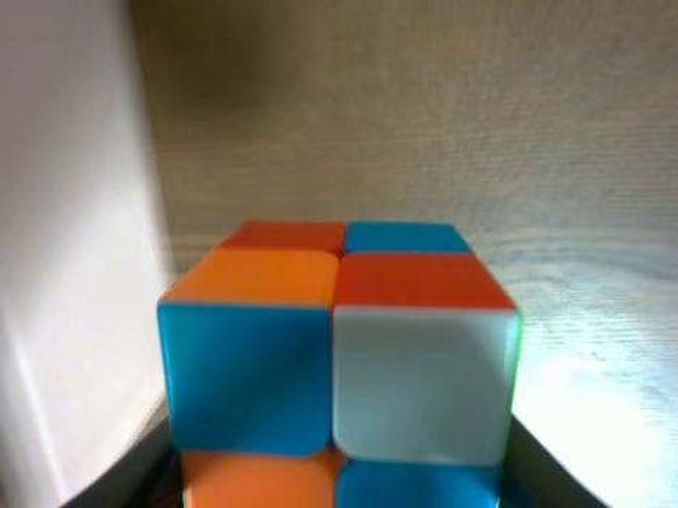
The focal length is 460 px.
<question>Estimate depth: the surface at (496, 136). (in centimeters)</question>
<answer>19.1 centimeters.</answer>
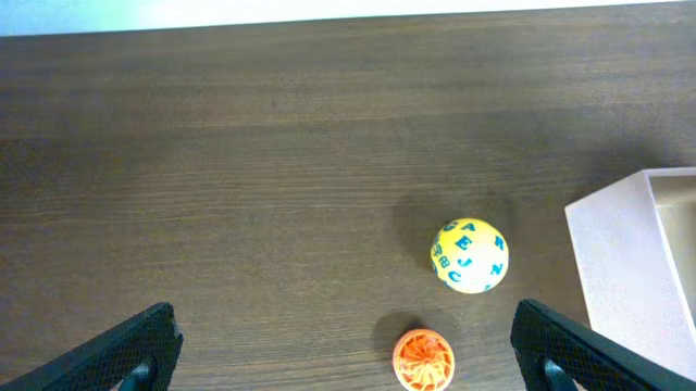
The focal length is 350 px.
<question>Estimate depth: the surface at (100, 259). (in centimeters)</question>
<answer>35.6 centimeters.</answer>
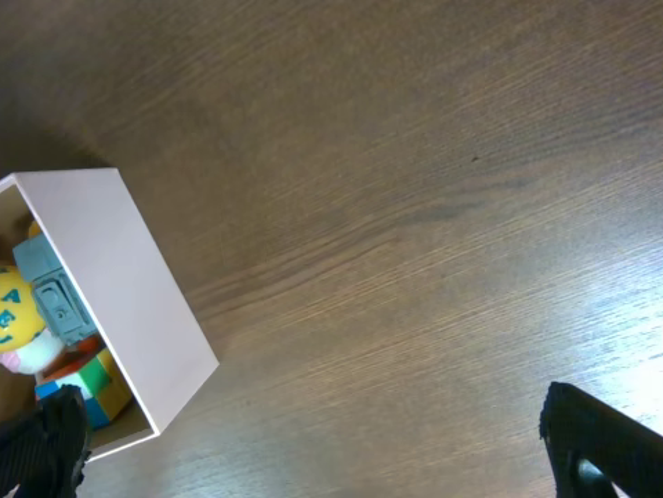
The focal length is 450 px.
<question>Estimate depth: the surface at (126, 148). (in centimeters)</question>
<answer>35.5 centimeters.</answer>
